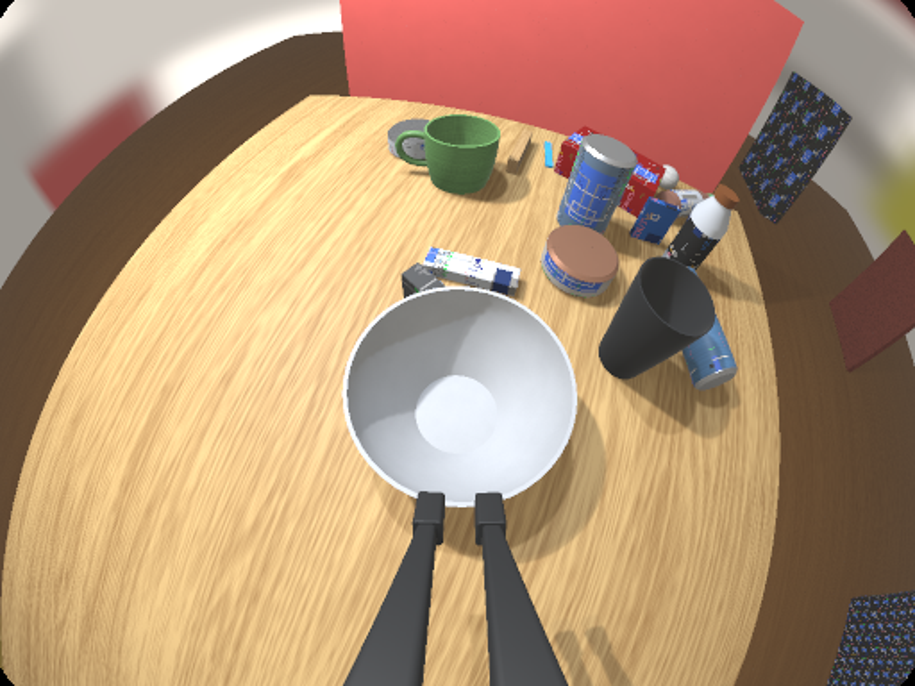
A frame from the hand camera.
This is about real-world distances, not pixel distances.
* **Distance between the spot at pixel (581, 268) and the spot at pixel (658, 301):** 0.086 meters
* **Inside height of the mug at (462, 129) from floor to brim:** 0.074 meters
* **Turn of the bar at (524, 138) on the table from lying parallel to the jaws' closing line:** 71 deg
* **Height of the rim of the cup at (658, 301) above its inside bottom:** 0.102 meters
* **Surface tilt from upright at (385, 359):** 31 deg
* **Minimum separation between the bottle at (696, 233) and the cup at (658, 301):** 0.129 meters
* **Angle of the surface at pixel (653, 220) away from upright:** 0 deg
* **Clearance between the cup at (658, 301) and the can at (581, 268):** 0.042 meters
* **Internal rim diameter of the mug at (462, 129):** 0.089 meters
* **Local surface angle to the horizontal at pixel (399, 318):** 71 deg
